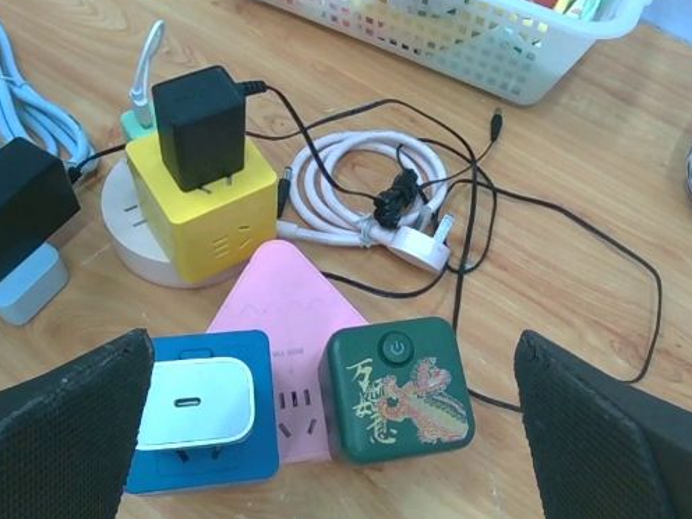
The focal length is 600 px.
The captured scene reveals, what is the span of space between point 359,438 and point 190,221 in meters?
0.130

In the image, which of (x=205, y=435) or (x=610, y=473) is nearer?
(x=610, y=473)

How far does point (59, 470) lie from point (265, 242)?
0.797ft

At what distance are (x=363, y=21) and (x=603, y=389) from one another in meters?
0.428

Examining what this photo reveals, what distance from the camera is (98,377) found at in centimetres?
11.9

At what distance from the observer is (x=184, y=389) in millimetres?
195

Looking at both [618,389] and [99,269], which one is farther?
[99,269]

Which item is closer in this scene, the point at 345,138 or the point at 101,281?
the point at 101,281

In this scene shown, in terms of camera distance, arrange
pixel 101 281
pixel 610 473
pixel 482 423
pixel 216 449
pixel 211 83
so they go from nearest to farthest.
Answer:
pixel 610 473, pixel 216 449, pixel 211 83, pixel 482 423, pixel 101 281

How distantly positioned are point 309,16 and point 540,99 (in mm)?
203

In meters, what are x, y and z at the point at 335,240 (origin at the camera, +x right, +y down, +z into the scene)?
(-0.006, -0.012, 0.380)

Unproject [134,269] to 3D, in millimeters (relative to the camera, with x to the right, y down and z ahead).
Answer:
(-126, 6, 361)

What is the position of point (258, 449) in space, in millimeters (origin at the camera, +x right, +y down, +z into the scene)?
(-33, 73, 231)

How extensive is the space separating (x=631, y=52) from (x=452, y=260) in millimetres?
304

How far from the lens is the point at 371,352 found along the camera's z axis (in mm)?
251

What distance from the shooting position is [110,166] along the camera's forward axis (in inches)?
16.10

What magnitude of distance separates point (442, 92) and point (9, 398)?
0.436 meters

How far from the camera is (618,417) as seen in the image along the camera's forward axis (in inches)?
3.53

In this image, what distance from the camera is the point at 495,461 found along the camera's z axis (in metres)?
0.325

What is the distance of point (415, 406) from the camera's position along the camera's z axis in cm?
24.4

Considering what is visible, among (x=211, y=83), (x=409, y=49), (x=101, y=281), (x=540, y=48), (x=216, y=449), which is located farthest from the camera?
(x=409, y=49)

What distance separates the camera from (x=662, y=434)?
0.267 ft

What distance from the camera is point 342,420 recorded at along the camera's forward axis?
0.794 ft
